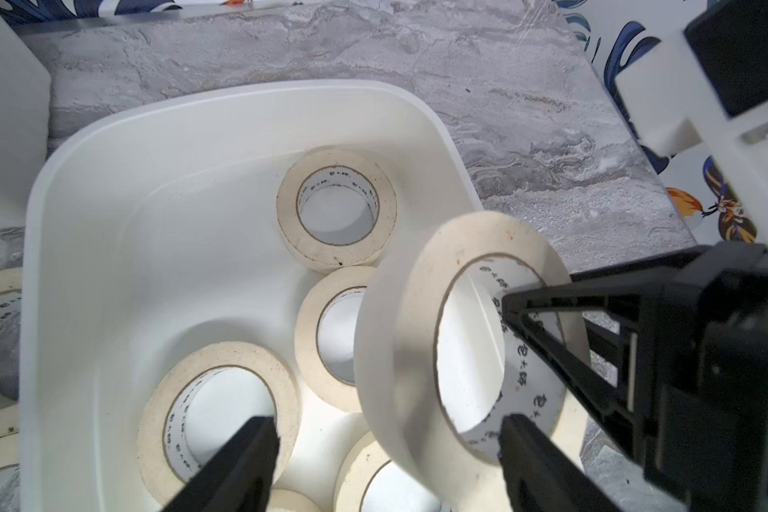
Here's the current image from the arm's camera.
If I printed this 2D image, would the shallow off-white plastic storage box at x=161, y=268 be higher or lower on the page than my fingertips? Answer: Higher
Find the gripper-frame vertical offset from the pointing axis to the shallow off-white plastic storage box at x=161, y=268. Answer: 6.2 centimetres down
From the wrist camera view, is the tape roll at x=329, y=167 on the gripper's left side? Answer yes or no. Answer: Yes
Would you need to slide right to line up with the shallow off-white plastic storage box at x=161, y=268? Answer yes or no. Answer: No
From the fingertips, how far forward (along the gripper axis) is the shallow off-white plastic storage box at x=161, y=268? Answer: 20.2 centimetres
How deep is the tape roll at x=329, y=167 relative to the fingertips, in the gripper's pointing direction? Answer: 26.8 centimetres
